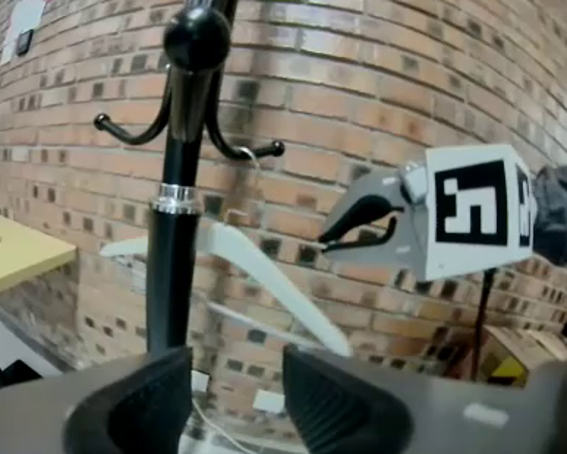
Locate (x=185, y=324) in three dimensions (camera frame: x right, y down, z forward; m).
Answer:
(-0.103, 0.106, 0.207)

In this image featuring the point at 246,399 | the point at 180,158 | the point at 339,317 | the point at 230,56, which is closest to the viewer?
the point at 180,158

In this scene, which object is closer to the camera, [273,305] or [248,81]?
[248,81]

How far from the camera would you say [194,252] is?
197mm

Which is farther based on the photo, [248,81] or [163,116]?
[248,81]

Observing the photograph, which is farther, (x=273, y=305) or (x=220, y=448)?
(x=220, y=448)

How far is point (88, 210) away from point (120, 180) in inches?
5.71

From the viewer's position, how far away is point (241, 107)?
0.401 meters

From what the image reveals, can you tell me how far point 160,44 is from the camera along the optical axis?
36.4 cm

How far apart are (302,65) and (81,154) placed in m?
0.566

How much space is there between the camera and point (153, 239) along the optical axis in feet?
0.569

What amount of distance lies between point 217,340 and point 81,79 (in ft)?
2.599

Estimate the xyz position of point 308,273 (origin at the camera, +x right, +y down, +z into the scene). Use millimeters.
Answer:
(54, 97, 468)

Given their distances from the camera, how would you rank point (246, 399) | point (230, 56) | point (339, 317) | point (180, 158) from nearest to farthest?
point (180, 158) → point (230, 56) → point (339, 317) → point (246, 399)

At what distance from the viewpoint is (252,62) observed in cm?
38.2

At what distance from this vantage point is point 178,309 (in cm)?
19.4

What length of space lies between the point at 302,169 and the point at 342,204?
0.200 metres

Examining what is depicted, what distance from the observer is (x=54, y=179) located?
42.3 cm

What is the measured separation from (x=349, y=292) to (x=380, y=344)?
18.2cm

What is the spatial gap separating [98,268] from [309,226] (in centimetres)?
57.9

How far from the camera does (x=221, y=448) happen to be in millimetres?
616

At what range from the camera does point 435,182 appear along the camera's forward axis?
166 mm

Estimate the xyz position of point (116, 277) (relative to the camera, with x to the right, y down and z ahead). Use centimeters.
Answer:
(-45.0, 13.5, 48.1)
